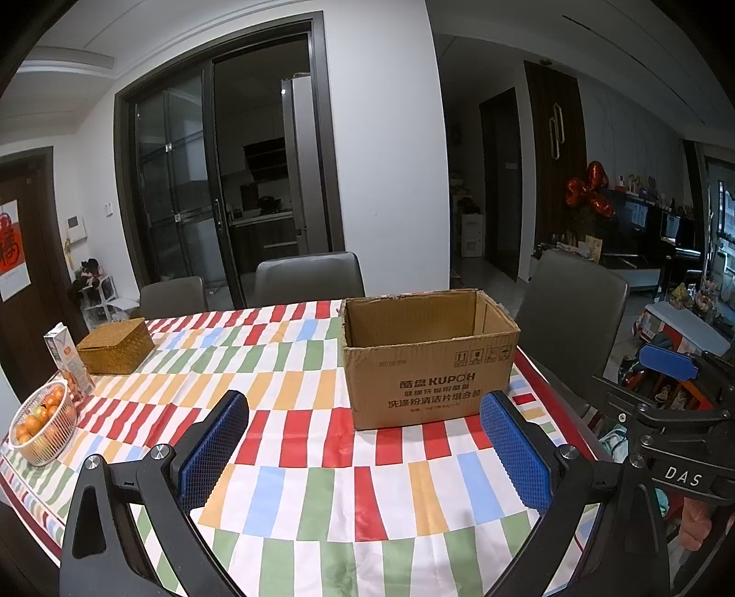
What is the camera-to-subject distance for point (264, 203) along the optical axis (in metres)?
3.50

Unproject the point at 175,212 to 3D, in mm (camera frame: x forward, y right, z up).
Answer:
(1505, -1266, 669)

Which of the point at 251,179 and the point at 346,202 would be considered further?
the point at 251,179

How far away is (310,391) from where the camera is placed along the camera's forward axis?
490mm

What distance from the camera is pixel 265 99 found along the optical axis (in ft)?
8.71

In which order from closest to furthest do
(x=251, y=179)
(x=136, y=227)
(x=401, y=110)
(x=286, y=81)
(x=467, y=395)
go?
(x=467, y=395) < (x=401, y=110) < (x=286, y=81) < (x=136, y=227) < (x=251, y=179)

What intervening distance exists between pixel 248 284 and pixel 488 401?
3336 mm

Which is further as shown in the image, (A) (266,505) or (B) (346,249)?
(B) (346,249)

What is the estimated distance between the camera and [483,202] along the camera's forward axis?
3256 millimetres

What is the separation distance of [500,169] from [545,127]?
1.01 meters

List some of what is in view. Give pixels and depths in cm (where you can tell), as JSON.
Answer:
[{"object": "cardboard box", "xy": [427, 368], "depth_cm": 34.2}, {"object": "white wire basket", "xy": [43, 424]}, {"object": "tablecloth", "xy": [322, 459], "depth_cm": 35.5}, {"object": "tan woven basket", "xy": [114, 351]}]

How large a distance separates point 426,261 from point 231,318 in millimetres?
1147

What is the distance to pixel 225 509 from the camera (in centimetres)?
27.0

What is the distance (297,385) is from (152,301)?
0.83 m

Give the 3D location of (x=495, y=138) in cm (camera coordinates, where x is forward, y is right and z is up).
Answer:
(262.2, 156.3, 206.5)

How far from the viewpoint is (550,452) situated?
0.07 meters

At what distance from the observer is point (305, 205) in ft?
5.35

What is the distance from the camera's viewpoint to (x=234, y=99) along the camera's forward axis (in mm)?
2540
